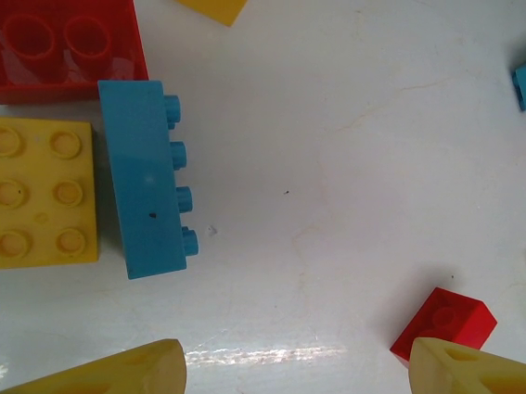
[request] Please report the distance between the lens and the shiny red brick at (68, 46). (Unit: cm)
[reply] About 11 centimeters from the camera.
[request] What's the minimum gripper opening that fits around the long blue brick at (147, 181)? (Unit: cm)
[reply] About 2 centimeters across.
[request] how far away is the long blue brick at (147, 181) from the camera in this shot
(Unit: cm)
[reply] 12 centimeters.
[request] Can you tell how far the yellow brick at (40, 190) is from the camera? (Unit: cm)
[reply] Looks like 11 centimeters.
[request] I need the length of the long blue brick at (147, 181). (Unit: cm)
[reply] around 6 centimeters
